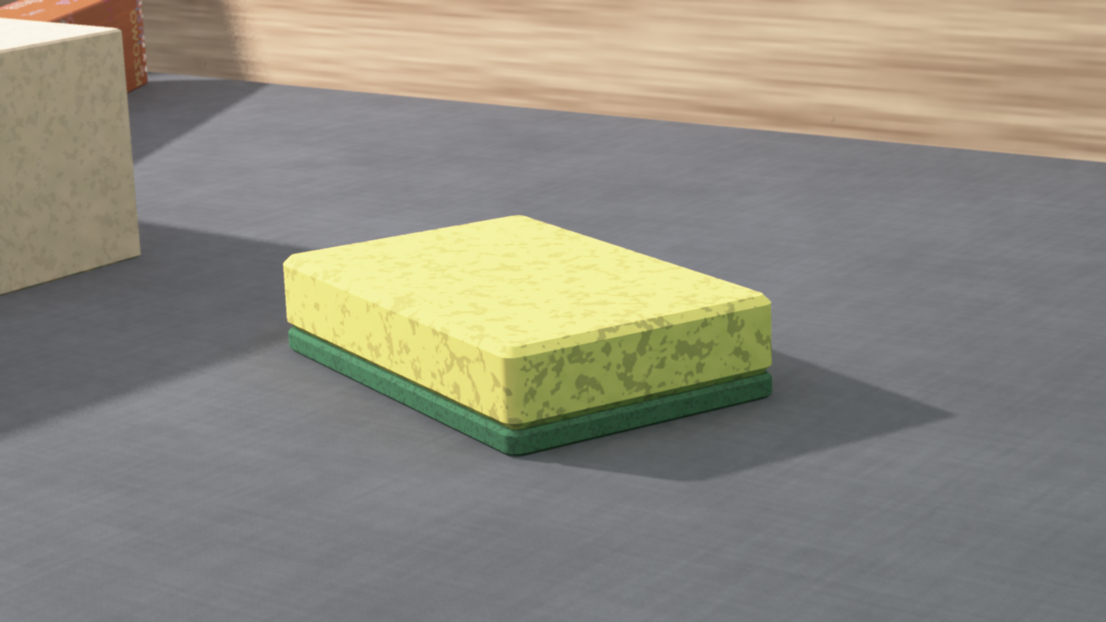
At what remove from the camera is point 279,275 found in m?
0.679

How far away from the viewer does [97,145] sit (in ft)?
2.254

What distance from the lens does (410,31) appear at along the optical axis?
3.258 feet

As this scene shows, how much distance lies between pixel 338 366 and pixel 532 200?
0.200 m

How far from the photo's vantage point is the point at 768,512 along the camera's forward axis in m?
0.472

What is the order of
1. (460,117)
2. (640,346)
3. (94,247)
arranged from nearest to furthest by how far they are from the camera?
(640,346)
(94,247)
(460,117)

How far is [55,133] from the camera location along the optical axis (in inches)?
26.52

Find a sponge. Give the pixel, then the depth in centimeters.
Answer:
(529, 331), 51.7 centimeters

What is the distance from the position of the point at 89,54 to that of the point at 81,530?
0.787 feet

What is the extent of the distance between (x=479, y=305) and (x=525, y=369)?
38 mm

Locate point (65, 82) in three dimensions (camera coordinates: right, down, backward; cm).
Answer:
(-14.2, -6.7, -67.4)

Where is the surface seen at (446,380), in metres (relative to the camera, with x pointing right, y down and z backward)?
(-0.024, 0.016, -0.529)

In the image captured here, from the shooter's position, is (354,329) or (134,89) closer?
(354,329)

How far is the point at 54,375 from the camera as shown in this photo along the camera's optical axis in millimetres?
587

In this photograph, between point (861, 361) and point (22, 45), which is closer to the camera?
point (861, 361)

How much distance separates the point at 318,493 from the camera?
0.493m

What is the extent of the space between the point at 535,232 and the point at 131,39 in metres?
0.439

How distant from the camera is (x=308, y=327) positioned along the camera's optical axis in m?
0.588
